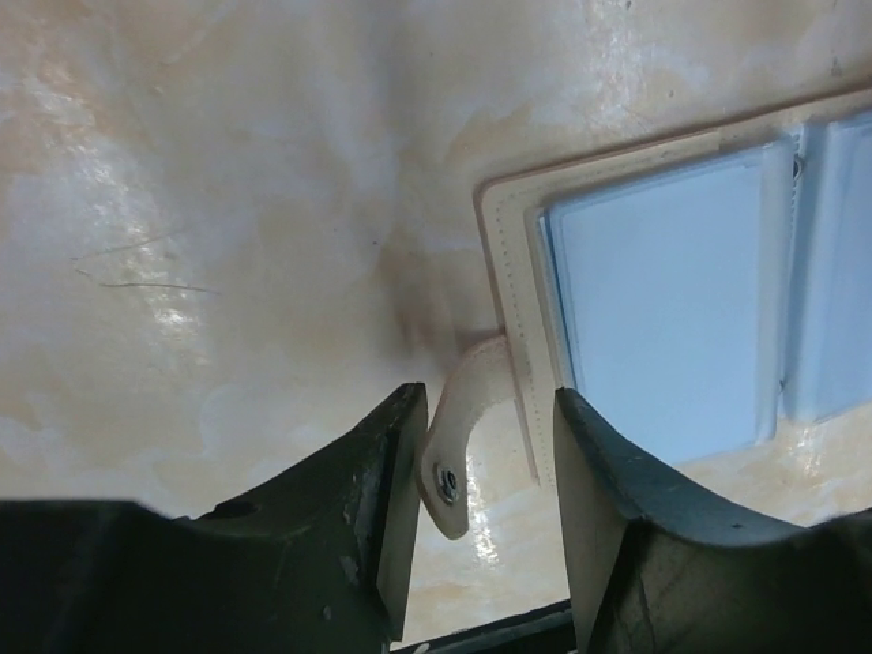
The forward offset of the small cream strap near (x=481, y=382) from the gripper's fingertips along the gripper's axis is 0.5 in.
